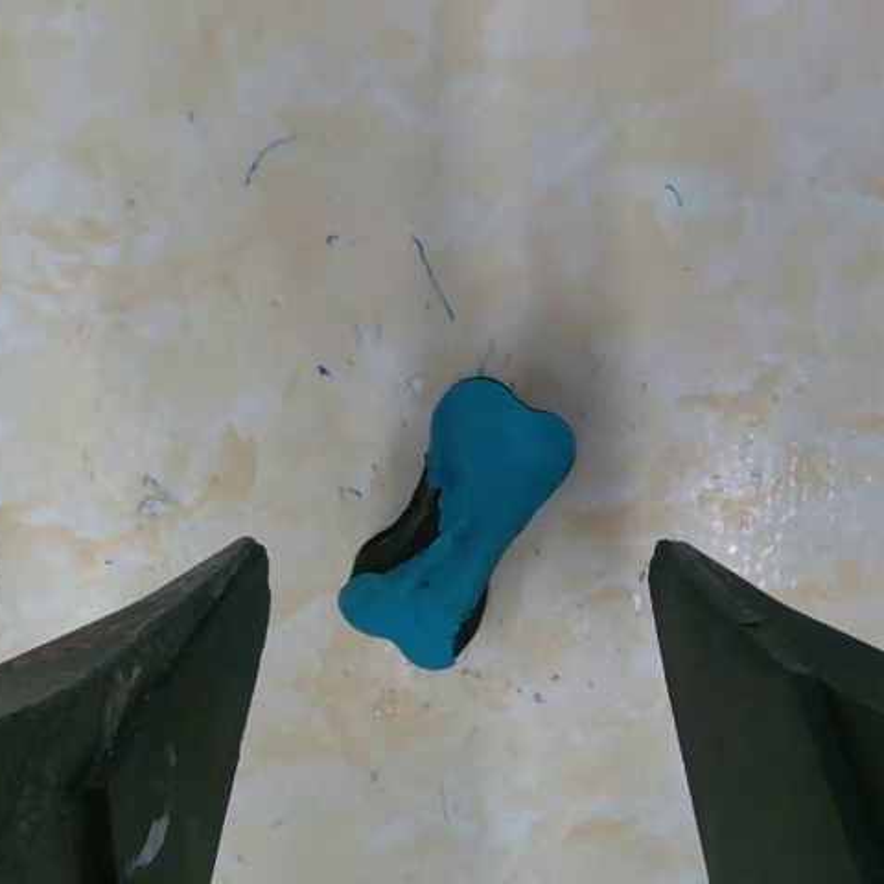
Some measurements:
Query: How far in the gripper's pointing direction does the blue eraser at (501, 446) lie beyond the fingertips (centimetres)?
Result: 4.5 cm.
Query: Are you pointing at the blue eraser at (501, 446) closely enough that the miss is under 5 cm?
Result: Yes.
